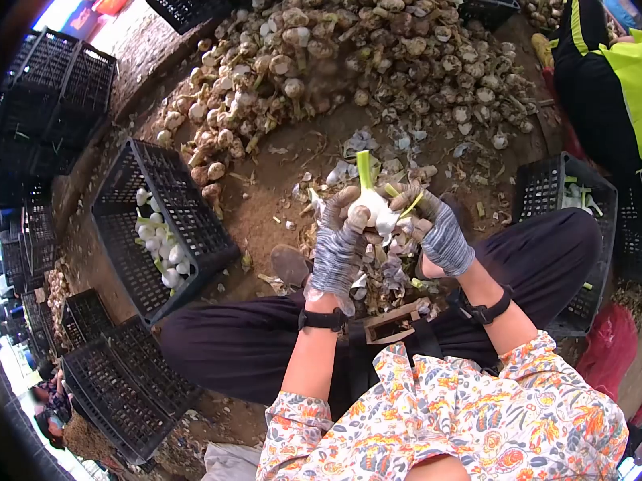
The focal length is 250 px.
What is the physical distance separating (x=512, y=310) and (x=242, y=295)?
695 millimetres

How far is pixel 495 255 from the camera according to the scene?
1.237 ft

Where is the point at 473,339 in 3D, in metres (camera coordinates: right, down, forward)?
(0.284, 0.187, 0.370)

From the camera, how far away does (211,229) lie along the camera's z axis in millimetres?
673

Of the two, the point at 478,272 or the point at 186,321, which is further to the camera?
the point at 186,321

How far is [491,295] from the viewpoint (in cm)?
26.9

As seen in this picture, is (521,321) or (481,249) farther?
(481,249)

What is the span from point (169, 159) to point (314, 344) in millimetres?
701

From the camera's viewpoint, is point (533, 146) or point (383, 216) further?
point (533, 146)

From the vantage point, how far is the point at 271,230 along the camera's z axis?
2.252 feet

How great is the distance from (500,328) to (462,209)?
38.6 cm

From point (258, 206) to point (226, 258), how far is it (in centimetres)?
18.0

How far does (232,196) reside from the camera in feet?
2.297

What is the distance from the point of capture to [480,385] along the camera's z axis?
0.213m

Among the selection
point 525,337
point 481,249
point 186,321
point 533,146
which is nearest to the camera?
point 525,337

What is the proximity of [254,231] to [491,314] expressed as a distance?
618mm

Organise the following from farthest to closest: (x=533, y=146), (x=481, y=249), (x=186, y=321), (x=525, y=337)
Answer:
1. (x=533, y=146)
2. (x=481, y=249)
3. (x=186, y=321)
4. (x=525, y=337)

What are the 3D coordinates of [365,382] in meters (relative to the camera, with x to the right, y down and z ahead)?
(0.070, 0.234, 0.354)

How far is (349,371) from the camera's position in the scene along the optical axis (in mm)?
384

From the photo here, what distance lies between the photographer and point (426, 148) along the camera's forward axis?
58.8 centimetres

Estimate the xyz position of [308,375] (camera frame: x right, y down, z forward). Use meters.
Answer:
(-0.021, 0.191, 0.312)

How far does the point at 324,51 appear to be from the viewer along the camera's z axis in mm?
429

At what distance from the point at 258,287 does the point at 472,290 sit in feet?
1.894
